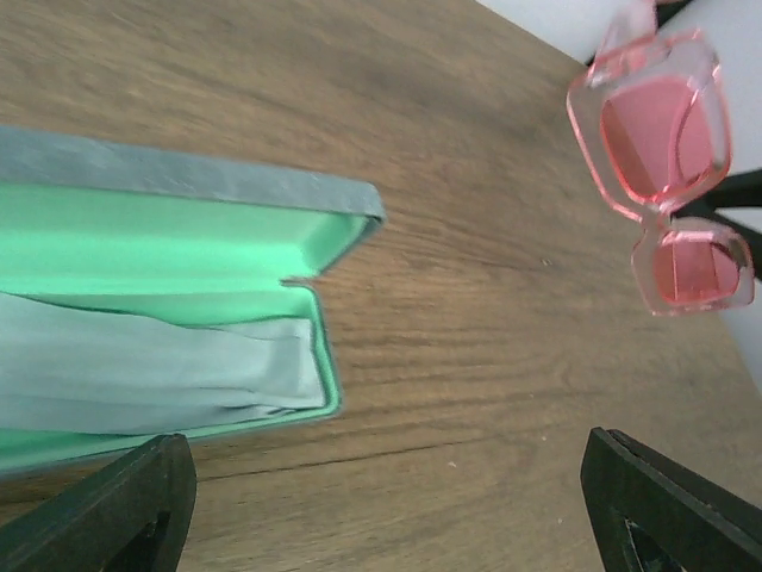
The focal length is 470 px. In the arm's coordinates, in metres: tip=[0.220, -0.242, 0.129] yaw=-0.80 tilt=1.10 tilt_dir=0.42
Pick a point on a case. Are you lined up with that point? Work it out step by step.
Case: at (181, 238)
Where the gripper would land if lowered vertically: (214, 517)
Gap right in the picture ~ -0.042 m
Gap up in the picture ~ 0.091 m
Picture right, in the arm's axes = (cos(yaw), sin(yaw)) = (cos(-0.80), sin(-0.80)) = (0.697, -0.717)
Picture up, in the arm's axes = (-sin(yaw), cos(yaw)) = (0.717, 0.697)
Move = gap right * picture right + gap up * picture up = -0.042 * (0.697, -0.717) + 0.091 * (0.717, 0.697) = (0.036, 0.094) m
Goal = tip + move = (0.220, -0.242) + (0.036, 0.094) = (0.256, -0.148) m
Distance to move = sqrt(0.036**2 + 0.094**2) = 0.101 m
Lined up (within 0.02 m)? 0.101 >= 0.02, so no
